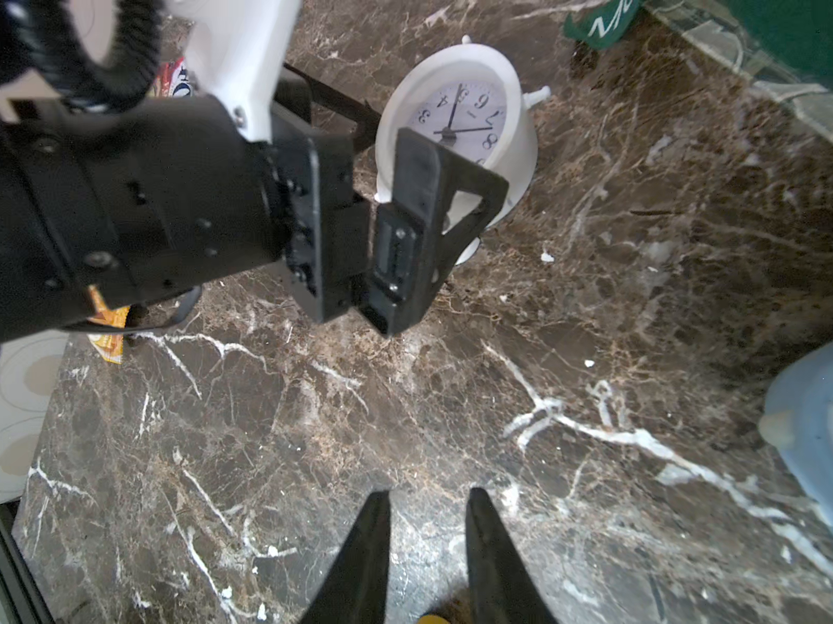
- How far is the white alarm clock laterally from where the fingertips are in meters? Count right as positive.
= 0.018
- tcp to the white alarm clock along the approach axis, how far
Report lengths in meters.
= 0.164
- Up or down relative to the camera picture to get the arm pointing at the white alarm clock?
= up
